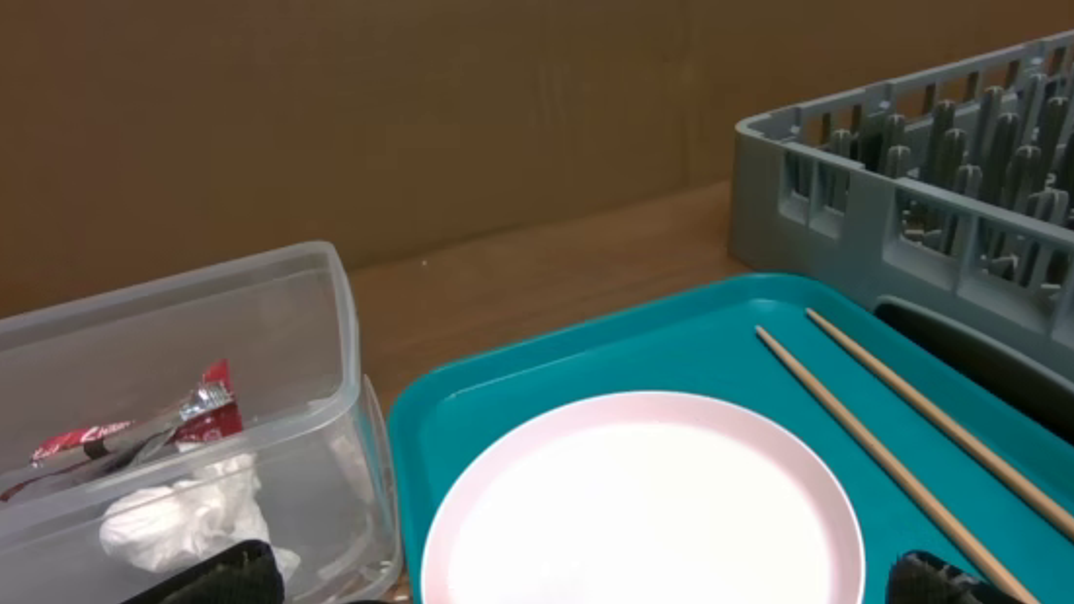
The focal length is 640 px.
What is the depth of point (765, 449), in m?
0.311
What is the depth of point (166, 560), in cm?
24.3
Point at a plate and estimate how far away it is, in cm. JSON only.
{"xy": [644, 571], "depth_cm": 27.8}
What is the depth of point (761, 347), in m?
0.408
